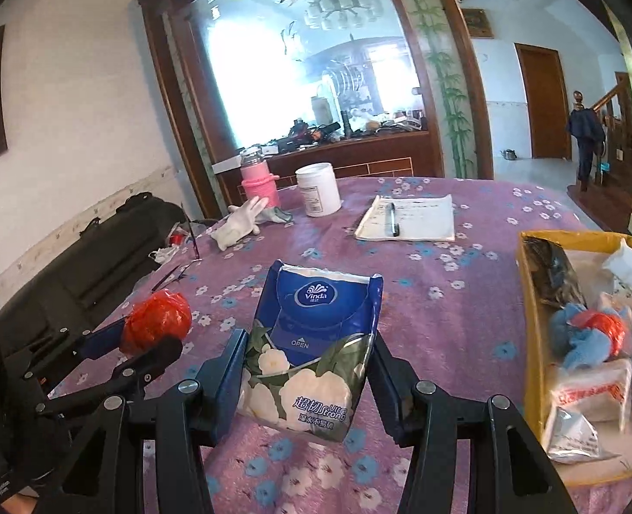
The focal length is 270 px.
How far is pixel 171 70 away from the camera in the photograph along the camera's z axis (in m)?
1.26

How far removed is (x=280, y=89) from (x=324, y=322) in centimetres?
161.4

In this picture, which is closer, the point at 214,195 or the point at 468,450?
the point at 468,450

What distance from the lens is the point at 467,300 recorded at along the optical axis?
0.866 ft

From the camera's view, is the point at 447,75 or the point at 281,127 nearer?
the point at 447,75

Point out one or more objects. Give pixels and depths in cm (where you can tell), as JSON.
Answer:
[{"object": "blue tissue pack", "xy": [312, 347], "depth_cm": 10.0}, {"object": "yellow cardboard box", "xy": [533, 334]}]

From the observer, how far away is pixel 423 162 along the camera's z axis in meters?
1.08

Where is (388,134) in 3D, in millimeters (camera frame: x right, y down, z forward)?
(329, -553, 1083)

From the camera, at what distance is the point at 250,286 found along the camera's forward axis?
39.4 centimetres

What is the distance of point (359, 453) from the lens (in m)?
0.15

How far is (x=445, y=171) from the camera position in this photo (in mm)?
1187

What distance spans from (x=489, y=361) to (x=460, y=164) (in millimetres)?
1246

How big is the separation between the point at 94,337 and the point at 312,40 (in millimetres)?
1537

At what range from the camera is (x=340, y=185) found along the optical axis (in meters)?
0.70

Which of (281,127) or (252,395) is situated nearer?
(252,395)

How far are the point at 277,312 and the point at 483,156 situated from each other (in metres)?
1.32

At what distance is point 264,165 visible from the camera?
24.33 inches

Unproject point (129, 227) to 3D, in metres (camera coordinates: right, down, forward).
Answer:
(-1.014, -0.170, 1.194)
